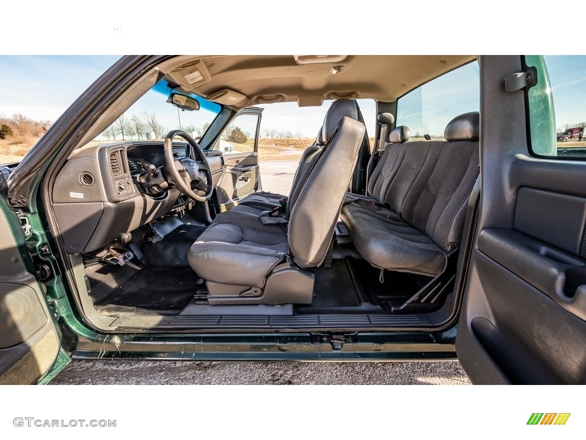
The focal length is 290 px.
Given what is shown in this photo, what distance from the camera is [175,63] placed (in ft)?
3.88

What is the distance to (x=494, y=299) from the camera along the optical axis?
40.6 inches

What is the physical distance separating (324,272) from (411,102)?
1.93 m

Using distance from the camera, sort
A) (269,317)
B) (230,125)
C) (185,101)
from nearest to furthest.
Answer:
1. (269,317)
2. (185,101)
3. (230,125)

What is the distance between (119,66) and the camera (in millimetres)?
1123

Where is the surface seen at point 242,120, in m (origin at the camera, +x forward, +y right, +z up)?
(3.28, -0.57, 1.12)

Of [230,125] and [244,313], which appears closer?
[244,313]

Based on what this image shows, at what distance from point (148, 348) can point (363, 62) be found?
215 cm

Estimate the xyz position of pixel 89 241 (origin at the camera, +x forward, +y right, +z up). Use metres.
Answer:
(1.37, -0.96, -0.10)

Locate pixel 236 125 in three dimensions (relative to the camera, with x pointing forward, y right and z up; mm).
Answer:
(3230, -630, 1052)

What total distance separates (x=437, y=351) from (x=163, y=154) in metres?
2.09

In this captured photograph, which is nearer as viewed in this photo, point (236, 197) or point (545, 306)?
point (545, 306)

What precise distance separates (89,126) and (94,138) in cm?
14

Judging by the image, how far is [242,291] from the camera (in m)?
1.47

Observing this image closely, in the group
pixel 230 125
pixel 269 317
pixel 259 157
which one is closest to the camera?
pixel 269 317

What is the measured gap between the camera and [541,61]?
1.03m

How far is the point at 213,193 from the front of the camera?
9.75 feet

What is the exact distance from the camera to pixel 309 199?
4.22ft

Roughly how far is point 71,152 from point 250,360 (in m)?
1.20

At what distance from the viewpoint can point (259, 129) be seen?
3.58m

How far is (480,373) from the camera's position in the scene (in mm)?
1010

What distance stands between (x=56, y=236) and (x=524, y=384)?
6.09 feet

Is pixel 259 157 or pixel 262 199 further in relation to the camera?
pixel 259 157
